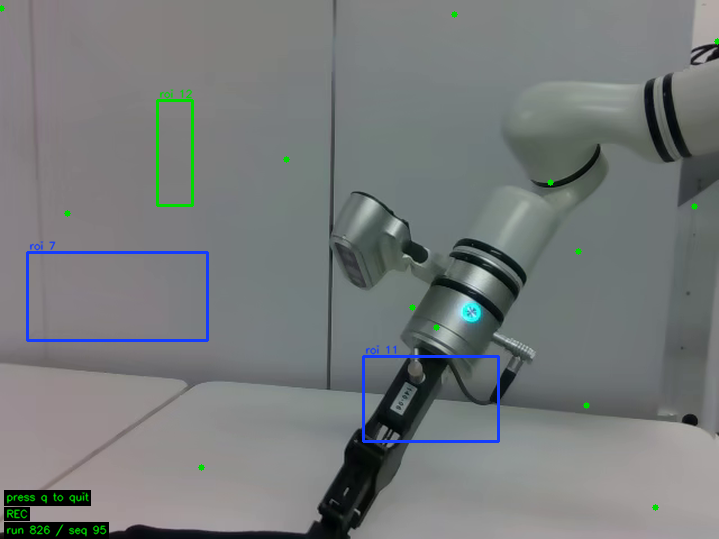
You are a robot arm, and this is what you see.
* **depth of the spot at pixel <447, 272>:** 0.475 m
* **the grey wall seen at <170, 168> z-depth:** 0.813 m
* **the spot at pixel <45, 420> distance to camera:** 0.698 m
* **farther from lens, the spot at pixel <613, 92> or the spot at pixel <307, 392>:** the spot at pixel <307, 392>
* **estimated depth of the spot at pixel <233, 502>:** 0.535 m
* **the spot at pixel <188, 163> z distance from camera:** 0.808 m
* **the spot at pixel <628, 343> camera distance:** 0.752 m
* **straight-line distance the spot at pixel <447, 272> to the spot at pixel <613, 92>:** 0.165 m
